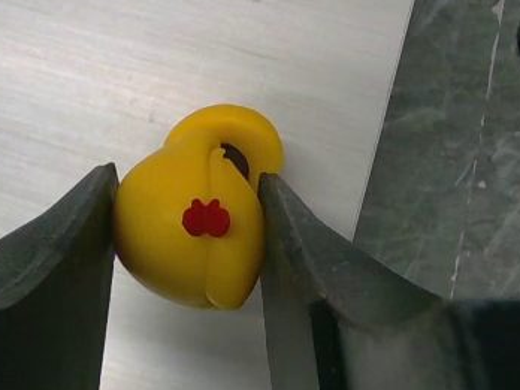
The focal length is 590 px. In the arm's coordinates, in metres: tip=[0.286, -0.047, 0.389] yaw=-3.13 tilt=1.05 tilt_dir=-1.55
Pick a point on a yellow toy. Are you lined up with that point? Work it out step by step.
Yellow toy: pixel (186, 212)
Going straight down, the gripper lands at: (192, 180)
Gap right in the picture ≈ 0.000 m
Gap up in the picture ≈ -0.008 m
Picture right, in the arm's axes = (cos(yaw), sin(yaw)) = (cos(-3.13), sin(-3.13)) = (-1.000, -0.012)
Picture up, in the arm's axes = (-sin(yaw), cos(yaw)) = (0.012, -1.000)
Move = gap right * picture right + gap up * picture up = 0.000 * (-1.000, -0.012) + (-0.008) * (0.012, -1.000) = (0.000, 0.008) m
New position = tip + move = (0.286, -0.047) + (0.000, 0.008) = (0.286, -0.039) m
Length of the move = sqrt(0.000^2 + 0.008^2) = 0.008 m
Lined up (within 0.02 m)? 0.008 < 0.02, so yes
